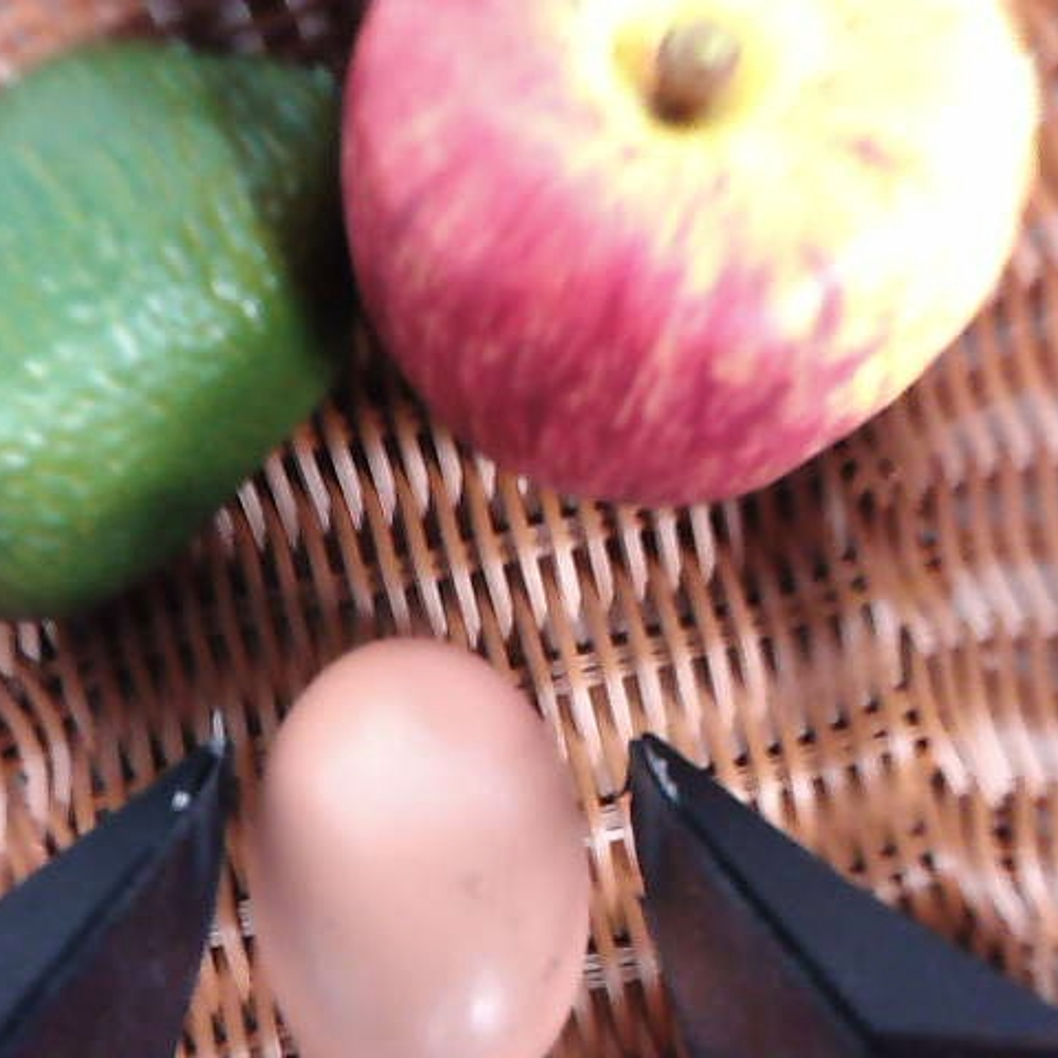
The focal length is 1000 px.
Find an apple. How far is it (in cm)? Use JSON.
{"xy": [664, 236], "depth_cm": 8.5}
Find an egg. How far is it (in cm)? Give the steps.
Position in the image: (419, 865)
Opposite edges: (247, 848), (583, 848)
Apparent size = 583 - 247 = 336 px
Actual size ≈ 4.3 cm
Distance from the camera = focal length × actual size / apparent size = 1000 × 4.3 / 336 = 12.8 cm
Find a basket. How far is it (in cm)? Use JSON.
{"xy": [876, 638], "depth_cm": 14.9}
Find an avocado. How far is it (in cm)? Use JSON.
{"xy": [91, 314], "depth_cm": 10.6}
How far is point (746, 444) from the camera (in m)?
0.097
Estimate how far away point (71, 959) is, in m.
0.079
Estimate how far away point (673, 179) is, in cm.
8.5
